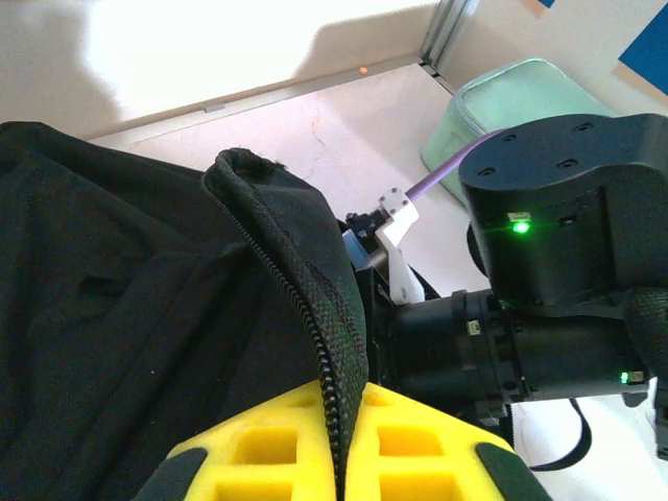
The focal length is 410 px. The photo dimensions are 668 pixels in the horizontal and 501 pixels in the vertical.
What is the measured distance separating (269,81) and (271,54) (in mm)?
38

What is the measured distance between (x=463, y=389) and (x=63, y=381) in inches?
8.67

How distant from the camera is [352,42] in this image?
56.0 cm

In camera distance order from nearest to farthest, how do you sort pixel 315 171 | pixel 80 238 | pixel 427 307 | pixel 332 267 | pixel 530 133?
pixel 332 267 < pixel 530 133 < pixel 427 307 < pixel 80 238 < pixel 315 171

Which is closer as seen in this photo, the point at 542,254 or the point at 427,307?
the point at 542,254

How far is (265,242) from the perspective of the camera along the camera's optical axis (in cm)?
8.3

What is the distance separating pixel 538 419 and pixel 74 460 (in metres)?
0.347

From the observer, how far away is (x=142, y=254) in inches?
11.29

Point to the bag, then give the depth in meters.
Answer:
(501,104), 0.446 meters

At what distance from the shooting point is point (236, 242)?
0.309 metres

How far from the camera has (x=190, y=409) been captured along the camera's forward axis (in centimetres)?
24.8

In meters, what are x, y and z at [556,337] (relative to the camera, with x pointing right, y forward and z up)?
(0.091, 0.167, -0.036)

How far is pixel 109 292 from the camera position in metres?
0.268

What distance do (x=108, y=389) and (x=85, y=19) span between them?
0.305 m

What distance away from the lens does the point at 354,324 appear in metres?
0.088

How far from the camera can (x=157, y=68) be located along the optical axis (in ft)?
1.364

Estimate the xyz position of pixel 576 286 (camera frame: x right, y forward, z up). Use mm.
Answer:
(87, 147, -13)

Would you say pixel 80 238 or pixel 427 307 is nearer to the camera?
pixel 427 307
